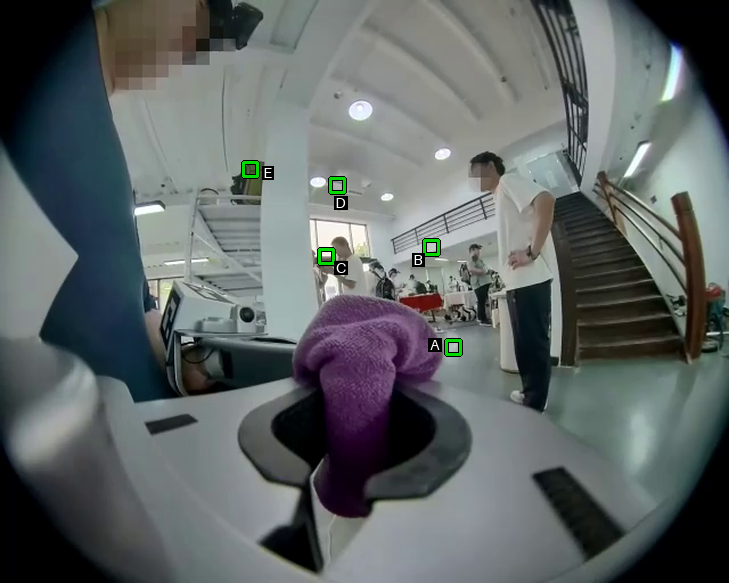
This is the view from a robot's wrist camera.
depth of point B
6.4 metres
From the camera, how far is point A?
2.3 metres
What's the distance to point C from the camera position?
6.9 metres
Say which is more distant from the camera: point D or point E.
Point D
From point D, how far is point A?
6.1 metres
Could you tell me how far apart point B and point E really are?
6.5 metres
